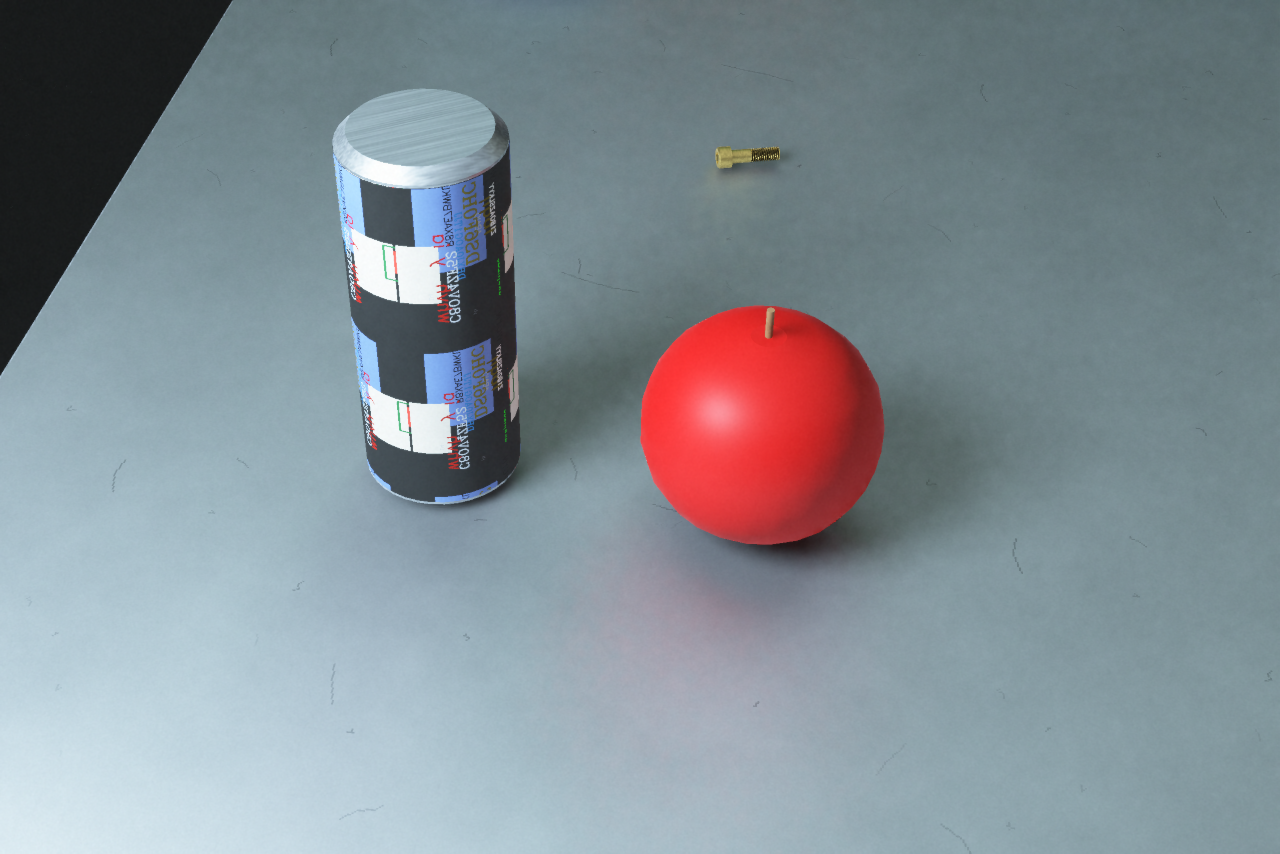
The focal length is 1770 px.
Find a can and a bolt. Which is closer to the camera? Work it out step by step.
Can: pixel (431, 291), depth ≈ 53.8 cm
Bolt: pixel (744, 155), depth ≈ 76.3 cm
Compare the depths: 53.8 < 76.3
Answer: can
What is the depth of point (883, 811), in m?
0.507
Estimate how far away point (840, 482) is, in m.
0.552
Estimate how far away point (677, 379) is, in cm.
55.6
